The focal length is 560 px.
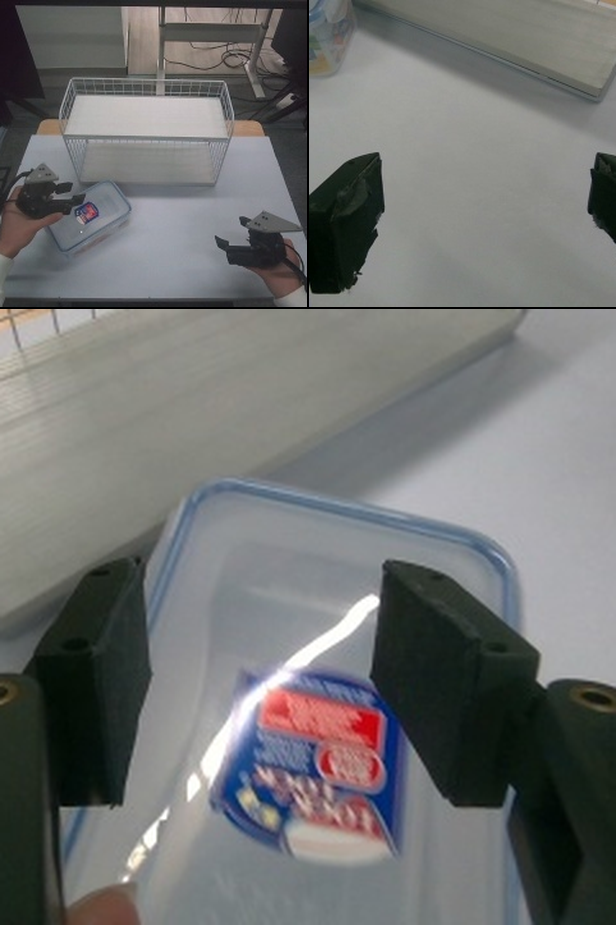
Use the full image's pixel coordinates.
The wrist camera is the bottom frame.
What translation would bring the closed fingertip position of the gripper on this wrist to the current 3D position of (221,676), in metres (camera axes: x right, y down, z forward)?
(-0.019, 0.012, 0.052)

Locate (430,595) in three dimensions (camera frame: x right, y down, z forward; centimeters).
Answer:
(2.0, -0.4, 10.0)

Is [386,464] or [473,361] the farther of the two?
[473,361]

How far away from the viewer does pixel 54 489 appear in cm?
26.3

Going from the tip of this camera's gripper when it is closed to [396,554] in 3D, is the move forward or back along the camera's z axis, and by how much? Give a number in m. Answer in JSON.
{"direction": "forward", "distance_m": 0.089}

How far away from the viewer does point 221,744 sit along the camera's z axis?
0.505ft

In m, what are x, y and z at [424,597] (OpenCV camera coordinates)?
(0.019, -0.003, 0.099)

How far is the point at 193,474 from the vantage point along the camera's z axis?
28.3 centimetres

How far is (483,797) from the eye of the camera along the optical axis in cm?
9.1

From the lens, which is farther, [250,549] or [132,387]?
[132,387]

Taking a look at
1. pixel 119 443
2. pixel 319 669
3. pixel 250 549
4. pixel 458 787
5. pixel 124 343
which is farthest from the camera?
pixel 124 343

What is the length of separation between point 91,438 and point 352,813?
236 mm

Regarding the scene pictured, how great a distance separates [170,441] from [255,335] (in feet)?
0.34

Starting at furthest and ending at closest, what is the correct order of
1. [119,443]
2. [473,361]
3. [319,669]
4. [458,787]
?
1. [473,361]
2. [119,443]
3. [319,669]
4. [458,787]

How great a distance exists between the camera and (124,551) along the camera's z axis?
25.6 centimetres

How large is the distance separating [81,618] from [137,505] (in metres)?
0.20

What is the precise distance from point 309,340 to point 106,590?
306 mm

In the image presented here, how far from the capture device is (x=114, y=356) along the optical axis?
316 millimetres

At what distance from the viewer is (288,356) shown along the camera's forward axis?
1.109 ft

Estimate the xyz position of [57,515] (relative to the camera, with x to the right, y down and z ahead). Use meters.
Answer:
(-0.122, -0.050, 0.256)

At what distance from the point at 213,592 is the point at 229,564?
0.01 m

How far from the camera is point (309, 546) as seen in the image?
7.75 inches

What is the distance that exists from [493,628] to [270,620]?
9.6cm

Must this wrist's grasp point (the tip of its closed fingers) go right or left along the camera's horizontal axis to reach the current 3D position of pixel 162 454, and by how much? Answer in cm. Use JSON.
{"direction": "left", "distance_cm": 7.0}

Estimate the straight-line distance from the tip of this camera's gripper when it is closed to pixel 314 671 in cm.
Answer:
5.8

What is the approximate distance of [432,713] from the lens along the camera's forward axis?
3.77 inches

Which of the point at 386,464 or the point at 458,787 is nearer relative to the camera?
the point at 458,787
